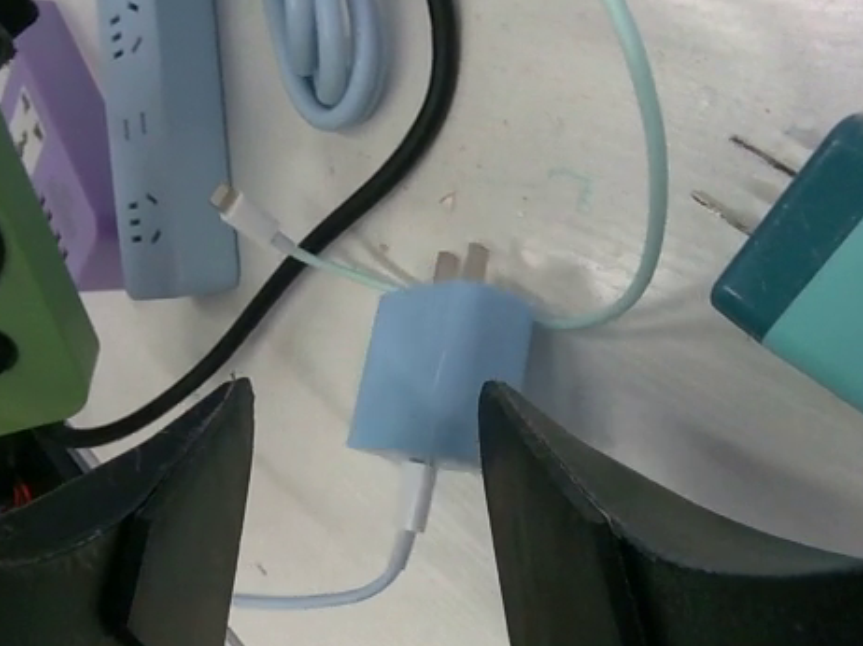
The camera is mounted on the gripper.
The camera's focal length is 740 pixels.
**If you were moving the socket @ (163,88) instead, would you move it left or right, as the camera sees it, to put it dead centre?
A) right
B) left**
A

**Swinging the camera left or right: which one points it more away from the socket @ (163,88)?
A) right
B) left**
A

